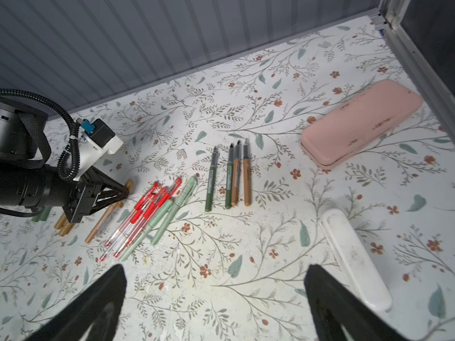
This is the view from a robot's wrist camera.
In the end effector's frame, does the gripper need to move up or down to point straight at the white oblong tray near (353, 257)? Down
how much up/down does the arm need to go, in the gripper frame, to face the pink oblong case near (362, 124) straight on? 1.4 centimeters up
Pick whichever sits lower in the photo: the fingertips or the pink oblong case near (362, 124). The fingertips
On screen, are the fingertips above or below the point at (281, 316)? Above
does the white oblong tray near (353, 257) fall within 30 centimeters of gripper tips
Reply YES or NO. YES
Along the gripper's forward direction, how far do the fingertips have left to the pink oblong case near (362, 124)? 22.2 centimeters
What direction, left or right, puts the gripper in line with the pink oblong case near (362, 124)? Right
